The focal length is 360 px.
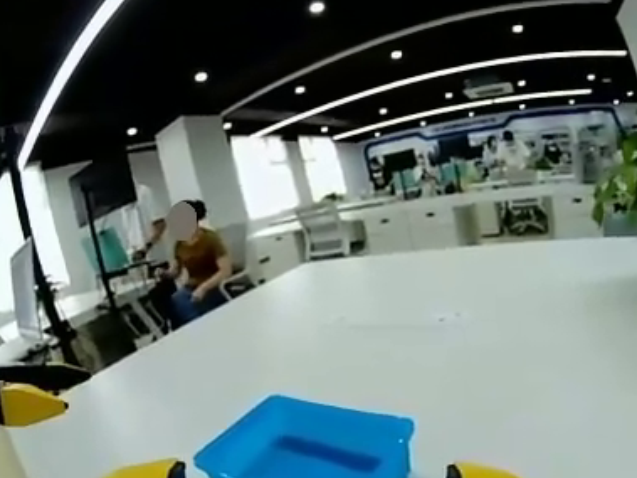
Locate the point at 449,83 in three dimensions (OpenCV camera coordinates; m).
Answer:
(2.102, -2.601, 5.138)

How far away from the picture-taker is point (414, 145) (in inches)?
222.30

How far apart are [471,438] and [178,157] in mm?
4725

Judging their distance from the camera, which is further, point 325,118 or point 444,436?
point 325,118

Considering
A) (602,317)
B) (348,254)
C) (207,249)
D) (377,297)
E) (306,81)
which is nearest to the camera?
(602,317)

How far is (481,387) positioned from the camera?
35.4 centimetres

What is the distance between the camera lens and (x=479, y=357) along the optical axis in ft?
1.38

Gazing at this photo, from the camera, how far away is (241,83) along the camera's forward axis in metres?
4.02

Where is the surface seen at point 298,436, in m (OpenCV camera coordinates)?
(-0.021, 0.206, 0.330)

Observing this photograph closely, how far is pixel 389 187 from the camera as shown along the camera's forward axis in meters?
5.75

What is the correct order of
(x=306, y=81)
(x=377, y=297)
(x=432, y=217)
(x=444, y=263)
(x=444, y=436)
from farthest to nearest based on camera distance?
(x=306, y=81) > (x=432, y=217) > (x=444, y=263) > (x=377, y=297) > (x=444, y=436)

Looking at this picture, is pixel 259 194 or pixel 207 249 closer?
pixel 207 249

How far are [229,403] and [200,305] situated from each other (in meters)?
1.87

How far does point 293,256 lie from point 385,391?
314.9 cm

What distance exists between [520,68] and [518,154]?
1418mm

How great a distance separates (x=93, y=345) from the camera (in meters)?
2.35

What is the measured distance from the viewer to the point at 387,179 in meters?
5.75

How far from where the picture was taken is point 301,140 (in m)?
5.66

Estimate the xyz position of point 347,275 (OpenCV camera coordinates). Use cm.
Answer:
(8.5, 10.7, 105.2)

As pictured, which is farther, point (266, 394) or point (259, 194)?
point (259, 194)

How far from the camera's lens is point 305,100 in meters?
5.17

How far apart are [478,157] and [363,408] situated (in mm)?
5692

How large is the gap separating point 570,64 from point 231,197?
18.284 feet
